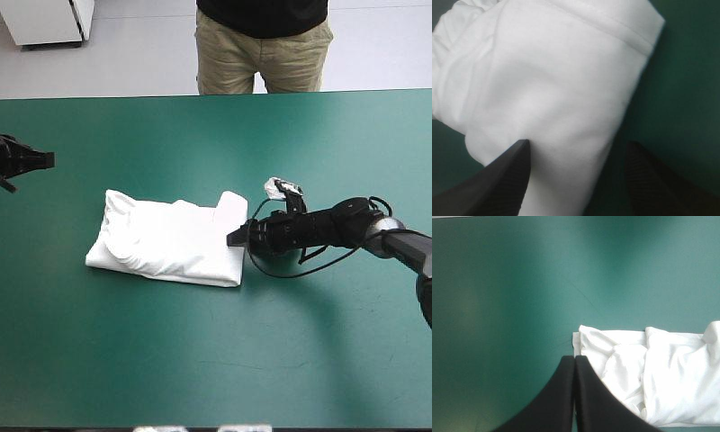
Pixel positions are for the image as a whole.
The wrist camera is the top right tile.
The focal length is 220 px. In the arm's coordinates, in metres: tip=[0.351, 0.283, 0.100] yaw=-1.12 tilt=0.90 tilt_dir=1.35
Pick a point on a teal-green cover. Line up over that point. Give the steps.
Teal-green cover: pixel (684, 90)
Where the gripper would land: (577, 156)
Error right in the picture ≈ 0.051 m
Error up in the picture ≈ 0.033 m
Picture right, in the arm's axes = (cos(yaw), sin(yaw)) = (cos(-1.12), sin(-1.12)) = (0.436, -0.900)
Picture up, in the arm's axes = (-sin(yaw), cos(yaw)) = (0.900, 0.436)
Move = error right × picture right + error up × picture up = 0.051 × (0.436, -0.900) + 0.033 × (0.900, 0.436) = (0.052, -0.032) m
Target = tip + move = (0.351, 0.283) + (0.052, -0.032) = (0.403, 0.251) m
Distance to move = √(0.052² + (-0.032)²) = 0.061 m
Lined up before the move (within 0.02 m)? 0.061 ≥ 0.02, so no
